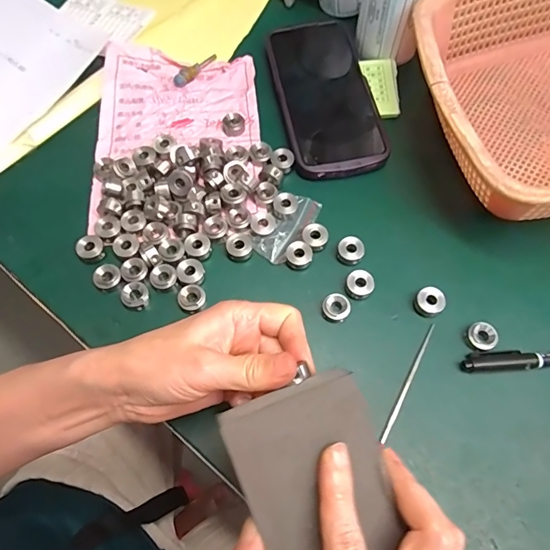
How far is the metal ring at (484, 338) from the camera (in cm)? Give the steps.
Opposite edges: (466, 336), (498, 336)
Physical size ≈ 2.3 cm
Apparent size = 498 - 466 = 32 px
Focal length ≈ 430 px
Depth = focal length · physical size / apparent size = 430 · 2.3 / 32 = 30.9 cm
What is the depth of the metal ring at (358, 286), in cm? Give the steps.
Opposite edges: (360, 269), (360, 299)
Physical size ≈ 2.2 cm
Apparent size = 299 - 269 = 30 px
Depth = focal length · physical size / apparent size = 430 · 2.2 / 30 = 31.5 cm
